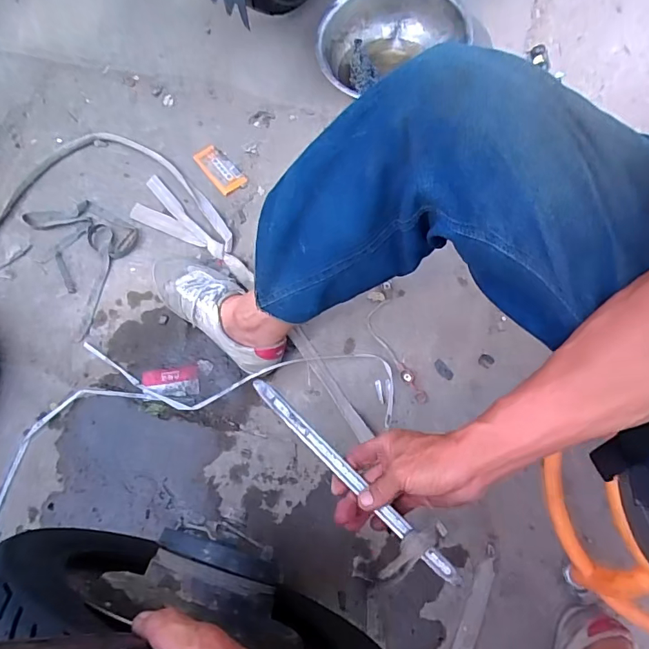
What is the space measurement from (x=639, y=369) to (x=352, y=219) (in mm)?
277

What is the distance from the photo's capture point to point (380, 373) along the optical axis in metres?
0.72

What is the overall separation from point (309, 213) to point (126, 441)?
0.47m

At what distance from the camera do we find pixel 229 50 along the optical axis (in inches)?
35.09

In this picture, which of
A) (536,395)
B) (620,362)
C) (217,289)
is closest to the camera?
(620,362)

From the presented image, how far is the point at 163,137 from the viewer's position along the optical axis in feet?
2.88

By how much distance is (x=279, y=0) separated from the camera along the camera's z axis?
0.82m

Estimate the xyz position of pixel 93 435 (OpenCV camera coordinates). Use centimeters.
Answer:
(-35.9, 17.3, 71.0)

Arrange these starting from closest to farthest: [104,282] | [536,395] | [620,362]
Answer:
[620,362] → [536,395] → [104,282]

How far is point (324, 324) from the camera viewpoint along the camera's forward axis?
2.454 ft

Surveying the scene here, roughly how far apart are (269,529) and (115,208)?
24.32 inches

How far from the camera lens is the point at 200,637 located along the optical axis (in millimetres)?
248

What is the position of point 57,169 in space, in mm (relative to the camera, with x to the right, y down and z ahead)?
(-501, -291, 855)

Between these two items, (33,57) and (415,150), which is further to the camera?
(33,57)

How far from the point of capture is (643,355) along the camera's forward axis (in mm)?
336

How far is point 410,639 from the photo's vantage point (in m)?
0.60

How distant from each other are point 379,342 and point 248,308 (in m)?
0.22

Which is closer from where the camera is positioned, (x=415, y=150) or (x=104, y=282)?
(x=415, y=150)

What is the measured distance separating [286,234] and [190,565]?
353mm

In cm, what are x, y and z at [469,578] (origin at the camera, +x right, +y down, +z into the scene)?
(19.7, 34.5, 61.8)

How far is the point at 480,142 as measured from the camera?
356mm

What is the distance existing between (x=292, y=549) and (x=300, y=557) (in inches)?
0.61

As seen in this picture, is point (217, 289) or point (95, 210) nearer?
point (217, 289)
